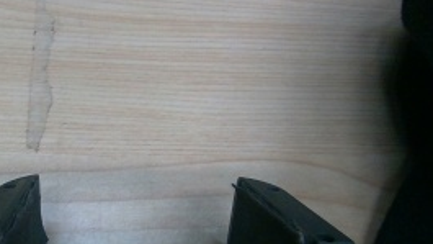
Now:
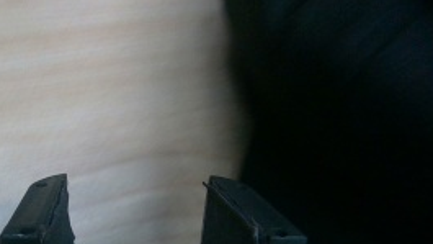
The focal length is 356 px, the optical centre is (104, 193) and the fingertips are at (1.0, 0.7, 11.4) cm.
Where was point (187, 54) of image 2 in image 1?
[340, 62]
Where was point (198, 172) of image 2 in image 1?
[335, 188]
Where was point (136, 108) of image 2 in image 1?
[272, 108]
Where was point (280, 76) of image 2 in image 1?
out of view
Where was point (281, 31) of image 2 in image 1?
out of view
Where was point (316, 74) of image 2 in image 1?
out of view
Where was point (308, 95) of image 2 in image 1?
out of view
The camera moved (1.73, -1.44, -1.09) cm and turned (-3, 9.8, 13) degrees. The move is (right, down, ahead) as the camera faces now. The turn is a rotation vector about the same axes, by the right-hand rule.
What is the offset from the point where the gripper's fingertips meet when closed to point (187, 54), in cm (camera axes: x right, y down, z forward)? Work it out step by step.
In image 1: (340, 62)
Lens distortion: small
Without the rotation = (340, 62) rotated by (3, -9.8, -13) degrees = (231, 12)
Shift in x = 231 - 187 = 44 px
Pixels from centre = 231 - 104 = 127 px
Depth = (focal length * move right - pixels from centre * move ahead) / shift = (356 * 1.73 - 127 * (-1.09)) / 44 = (615.88 - (-138.43)) / 44 = 754.31 / 44 = 17.1 cm
Right of the camera = (x - centre x) * depth / focal length = (187 - 104) * 17.1 / 356 = 4.0 cm
Down from the camera = (y - centre y) * depth / focal length = (54 - 193) * 17.1 / 356 = -6.7 cm
From the fingertips = (right, down, depth) - fingertips = (4.0, -6.7, 17.1) - (1.0, 0.7, 11.4) = (3.0, -7.4, 5.7) cm
Between the fingers? no
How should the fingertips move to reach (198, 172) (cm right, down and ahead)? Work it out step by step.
In image 1: (335, 188)
Lens distortion: small
Without the rotation = (335, 188) rotated by (3, -9.8, -13) degrees = (250, 130)
Shift in x = 250 - 198 = 52 px
Pixels from centre = 250 - 104 = 146 px
Depth = (focal length * move right - pixels from centre * move ahead) / shift = (356 * 1.73 - 146 * (-1.09)) / 52 = (615.88 - (-159.14)) / 52 = 775.02 / 52 = 14.9 cm
Right of the camera = (x - centre x) * depth / focal length = (198 - 104) * 14.9 / 356 = 3.9 cm
Down from the camera = (y - centre y) * depth / focal length = (172 - 193) * 14.9 / 356 = -0.9 cm
From the fingertips = (right, down, depth) - fingertips = (3.9, -0.9, 14.9) - (1.0, 0.7, 11.4) = (2.9, -1.6, 3.5) cm
Between the fingers? no
